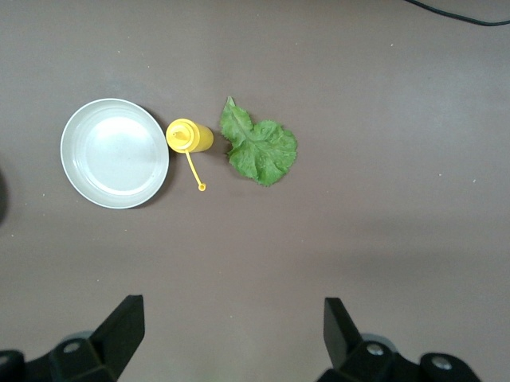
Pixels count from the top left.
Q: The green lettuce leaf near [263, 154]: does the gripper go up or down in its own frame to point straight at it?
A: Up.
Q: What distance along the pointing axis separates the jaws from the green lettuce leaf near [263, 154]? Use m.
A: 0.408 m.
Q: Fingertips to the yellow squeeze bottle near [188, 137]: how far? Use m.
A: 0.306 m.
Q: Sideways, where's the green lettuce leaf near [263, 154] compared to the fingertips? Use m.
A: 0.026 m right.
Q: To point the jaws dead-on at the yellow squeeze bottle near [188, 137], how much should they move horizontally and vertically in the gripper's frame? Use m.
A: 0.081 m left, 0.105 m up.
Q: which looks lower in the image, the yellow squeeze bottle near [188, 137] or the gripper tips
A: The gripper tips.
